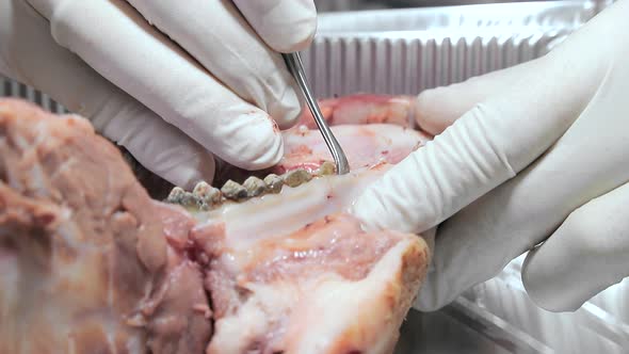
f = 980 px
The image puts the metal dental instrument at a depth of thirty-two centimetres.
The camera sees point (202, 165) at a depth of thirty-one centimetres.
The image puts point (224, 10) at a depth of thirty centimetres.
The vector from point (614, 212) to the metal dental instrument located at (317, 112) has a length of ten centimetres.
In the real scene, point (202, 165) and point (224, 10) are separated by five centimetres, point to point.
